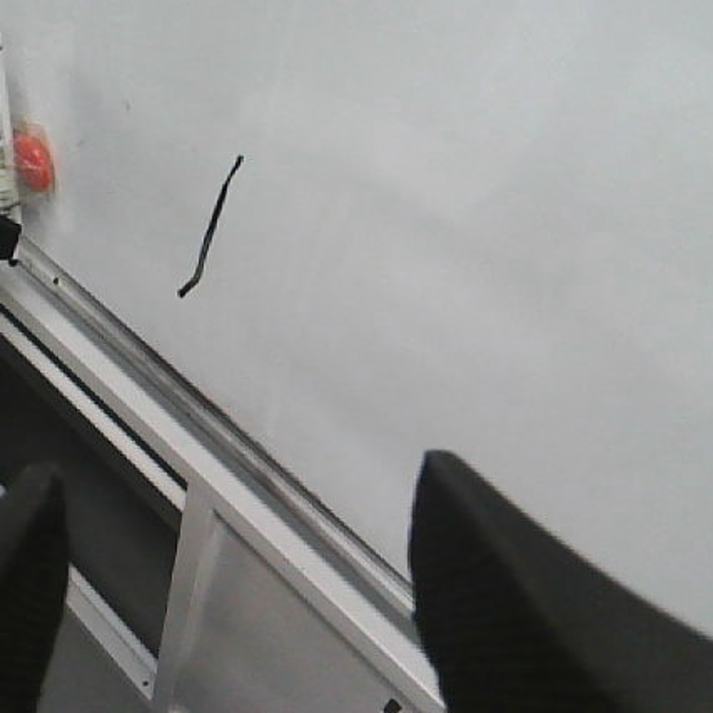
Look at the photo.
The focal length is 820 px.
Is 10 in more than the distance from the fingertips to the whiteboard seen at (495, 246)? yep
